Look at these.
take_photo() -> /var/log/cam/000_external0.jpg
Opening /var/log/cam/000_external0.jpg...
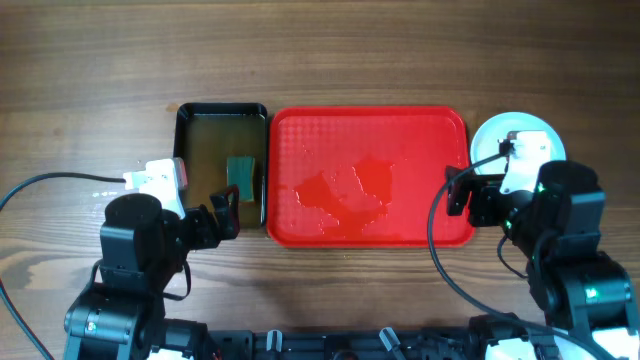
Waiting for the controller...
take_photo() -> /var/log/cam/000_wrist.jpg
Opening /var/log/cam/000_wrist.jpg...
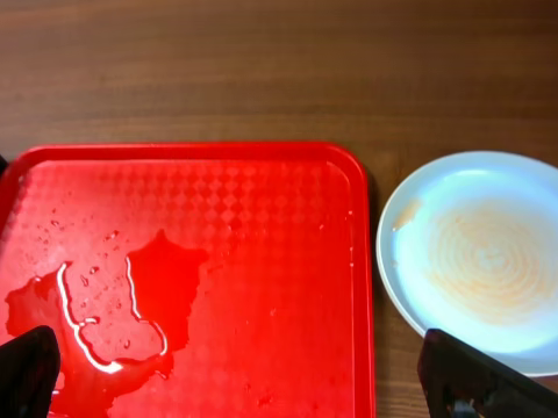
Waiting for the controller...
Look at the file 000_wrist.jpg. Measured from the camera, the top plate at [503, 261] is 347 millimetres away.
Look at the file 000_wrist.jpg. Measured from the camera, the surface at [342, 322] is 332 millimetres away.
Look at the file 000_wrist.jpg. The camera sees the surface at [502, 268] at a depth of 344 millimetres.
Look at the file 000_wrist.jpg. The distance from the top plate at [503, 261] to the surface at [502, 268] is 7 millimetres.
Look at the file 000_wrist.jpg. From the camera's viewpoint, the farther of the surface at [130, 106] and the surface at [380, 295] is the surface at [130, 106].
